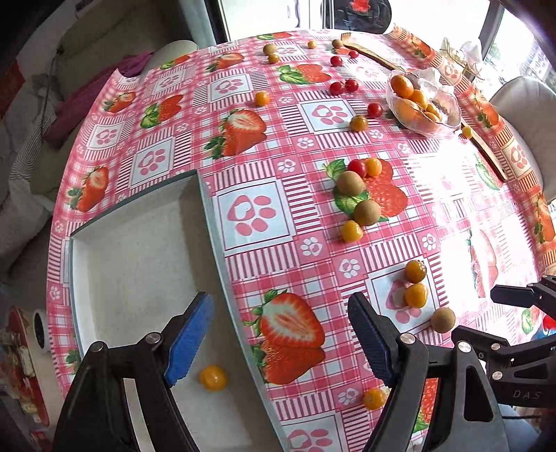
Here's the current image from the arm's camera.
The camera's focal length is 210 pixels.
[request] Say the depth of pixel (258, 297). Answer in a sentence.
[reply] In camera coordinates, pixel (258, 297) has a depth of 7.4 inches.
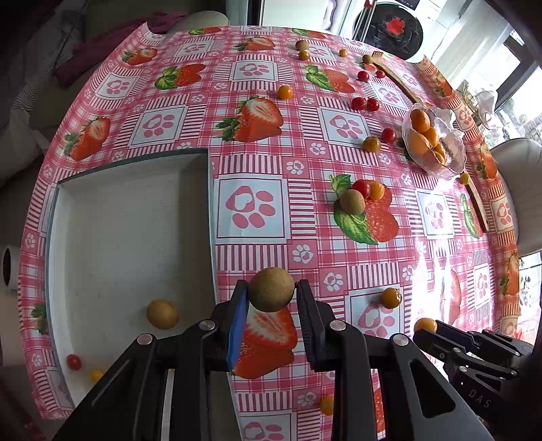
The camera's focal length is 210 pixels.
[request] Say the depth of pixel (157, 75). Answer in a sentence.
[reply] In camera coordinates, pixel (157, 75) has a depth of 9.9 inches.
